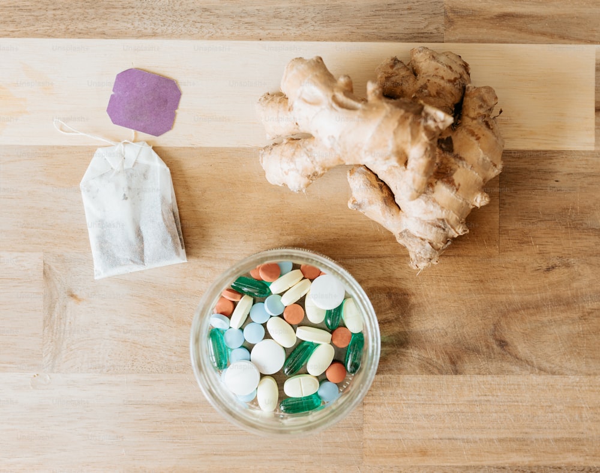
the tea bag @ 130,211_width = 49 millimeters
real length of the tea bag @ 130,211 = 69 millimeters
range the purple tea bag tag @ 144,102 to the pile of pill @ 286,338 = 147 millimeters
width of the pile of pill @ 286,338 = 83 millimeters
